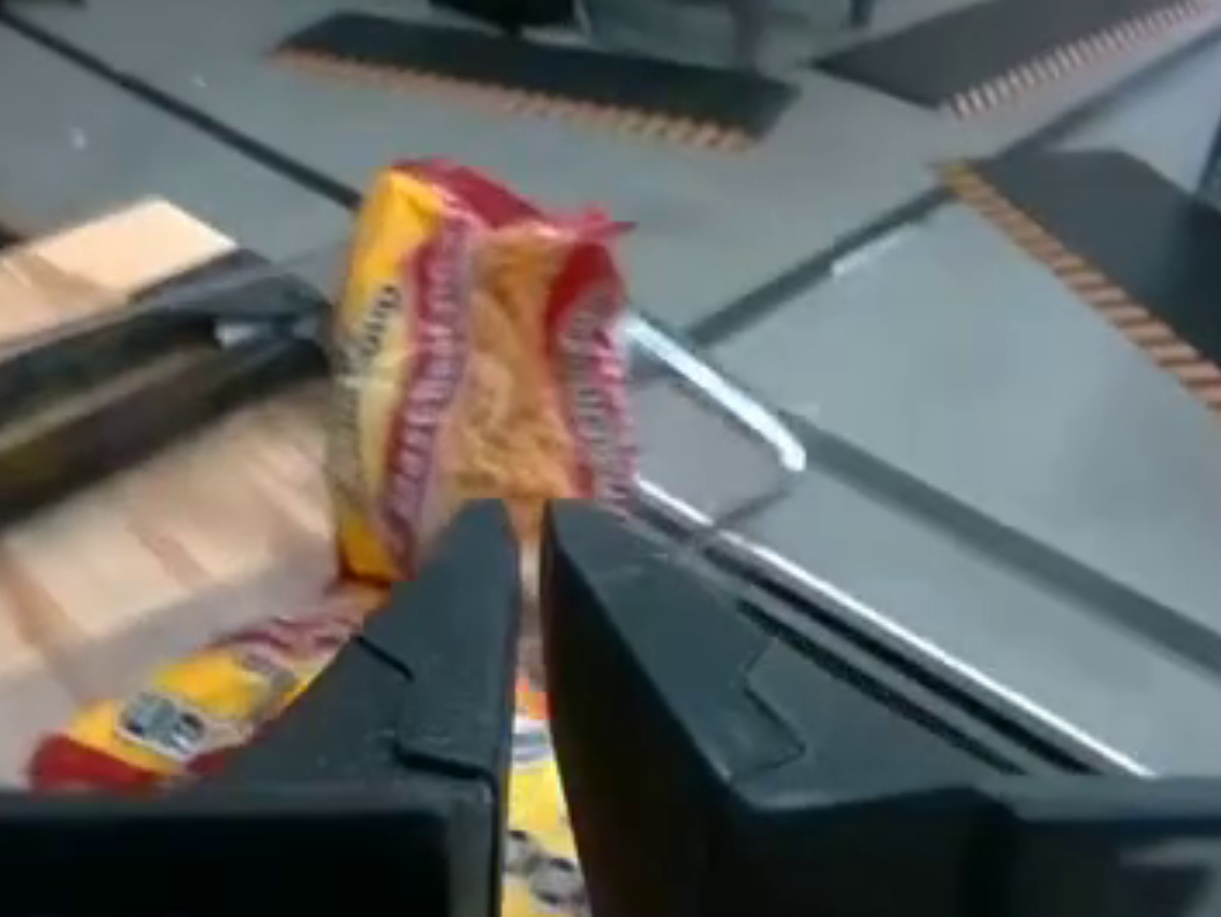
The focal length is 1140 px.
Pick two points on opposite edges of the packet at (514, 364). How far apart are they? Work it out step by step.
Real span ≈ 8.0 cm
Edge pixels: (337, 373), (623, 360)
Apparent span = √((623 - 337)² + (373 - 360)²) = 286 px
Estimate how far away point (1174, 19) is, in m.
3.321
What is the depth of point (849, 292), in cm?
211.1
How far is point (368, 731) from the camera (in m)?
0.064
